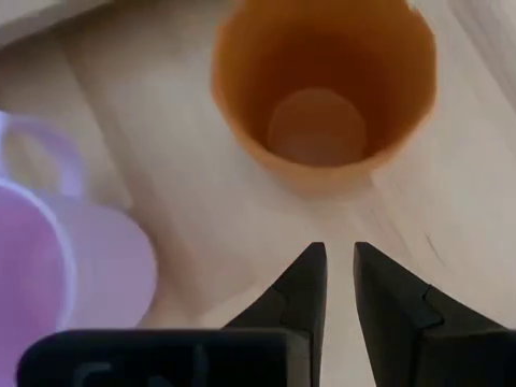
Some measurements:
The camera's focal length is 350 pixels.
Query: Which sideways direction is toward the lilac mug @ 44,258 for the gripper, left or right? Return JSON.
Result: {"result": "left"}
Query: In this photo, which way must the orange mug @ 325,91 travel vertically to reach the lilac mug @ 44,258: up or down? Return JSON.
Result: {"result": "down"}
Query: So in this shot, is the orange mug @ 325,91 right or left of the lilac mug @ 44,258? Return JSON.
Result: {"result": "right"}
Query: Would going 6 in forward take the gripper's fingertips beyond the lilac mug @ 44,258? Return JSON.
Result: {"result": true}
